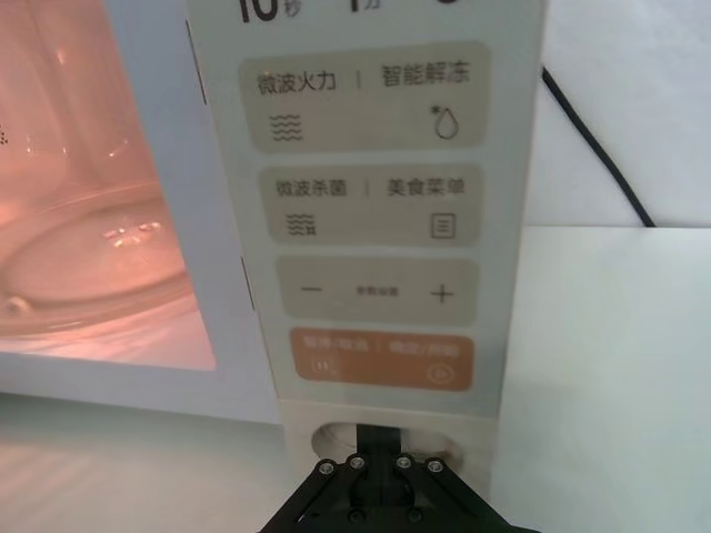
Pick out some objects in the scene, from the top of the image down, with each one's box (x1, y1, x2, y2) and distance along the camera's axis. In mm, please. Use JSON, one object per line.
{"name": "white microwave oven", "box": [0, 0, 278, 422], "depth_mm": 282}
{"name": "black power cord", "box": [542, 67, 657, 228], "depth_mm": 354}
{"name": "glass turntable plate", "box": [0, 184, 191, 335], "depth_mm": 315}

